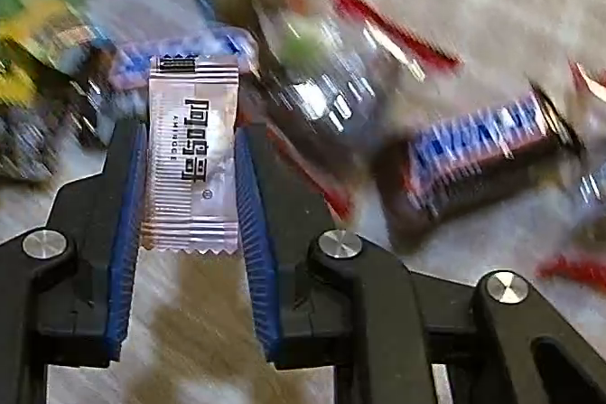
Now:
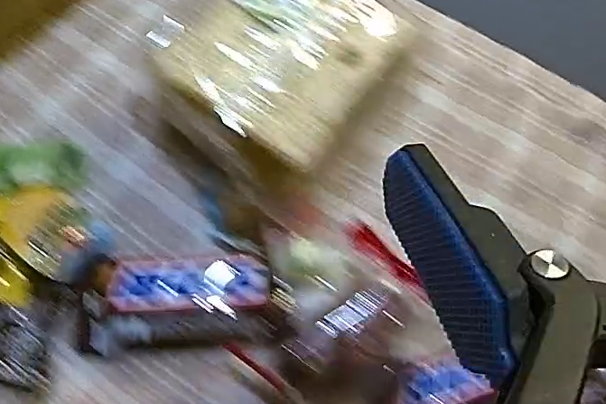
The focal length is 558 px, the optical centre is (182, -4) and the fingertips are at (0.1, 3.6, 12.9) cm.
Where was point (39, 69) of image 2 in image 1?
out of view
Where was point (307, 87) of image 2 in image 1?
out of view
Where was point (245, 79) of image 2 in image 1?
out of view
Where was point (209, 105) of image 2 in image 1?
out of view
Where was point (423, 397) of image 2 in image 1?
[428, 162]
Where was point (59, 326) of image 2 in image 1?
[62, 124]
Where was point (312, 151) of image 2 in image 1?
out of view
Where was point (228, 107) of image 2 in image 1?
out of view
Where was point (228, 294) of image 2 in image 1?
[221, 59]
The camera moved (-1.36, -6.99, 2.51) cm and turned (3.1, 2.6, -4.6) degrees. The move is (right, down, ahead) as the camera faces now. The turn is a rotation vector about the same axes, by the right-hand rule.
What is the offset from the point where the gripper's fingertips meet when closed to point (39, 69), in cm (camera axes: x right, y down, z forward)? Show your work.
Same point in image 1: out of view, so can't triangulate
Depth ≈ 27.3 cm
Right of the camera ≈ -7.2 cm
Down from the camera ≈ 3.6 cm
From the fingertips = (right, down, depth) - fingertips = (-7.2, 3.6, 27.3) - (0.1, 3.6, 12.9) = (-7.3, 0.0, 14.4) cm
Would the fingertips close on that exact spot? no
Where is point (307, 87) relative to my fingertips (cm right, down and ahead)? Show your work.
Same point in image 1: out of view, so can't triangulate
Depth ≈ 21.0 cm
Right of the camera = (x - centre x) · depth / focal length = (307 - 182) · 21.0 / 558 = 4.7 cm
Down from the camera = (y - centre y) · depth / focal length = (87 - (-4)) · 21.0 / 558 = 3.4 cm
From the fingertips = (right, down, depth) - fingertips = (4.7, 3.4, 21.0) - (0.1, 3.6, 12.9) = (4.6, -0.2, 8.1) cm
Would the fingertips close on that exact spot? no
